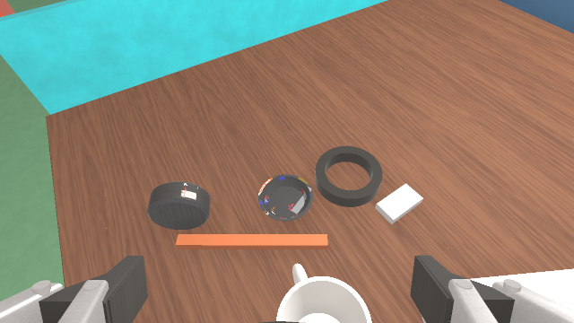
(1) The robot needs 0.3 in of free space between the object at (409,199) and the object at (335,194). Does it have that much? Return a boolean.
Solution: True
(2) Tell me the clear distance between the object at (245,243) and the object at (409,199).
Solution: 3.7 in.
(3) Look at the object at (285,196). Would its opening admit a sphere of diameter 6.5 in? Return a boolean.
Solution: False
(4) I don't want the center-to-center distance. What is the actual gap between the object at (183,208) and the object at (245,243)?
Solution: 0.5 in.
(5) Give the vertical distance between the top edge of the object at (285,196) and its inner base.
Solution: 0.6 in.
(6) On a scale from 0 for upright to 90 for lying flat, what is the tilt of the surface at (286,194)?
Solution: 90°.
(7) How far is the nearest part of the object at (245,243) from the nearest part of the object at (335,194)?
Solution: 2.4 in.
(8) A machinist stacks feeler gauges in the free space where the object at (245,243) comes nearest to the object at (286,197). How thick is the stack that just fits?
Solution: 0.8 in.
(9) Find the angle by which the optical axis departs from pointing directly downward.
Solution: 39°.
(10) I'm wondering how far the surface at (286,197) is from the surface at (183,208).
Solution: 6.3 in.
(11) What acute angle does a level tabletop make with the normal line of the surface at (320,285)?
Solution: 2°.
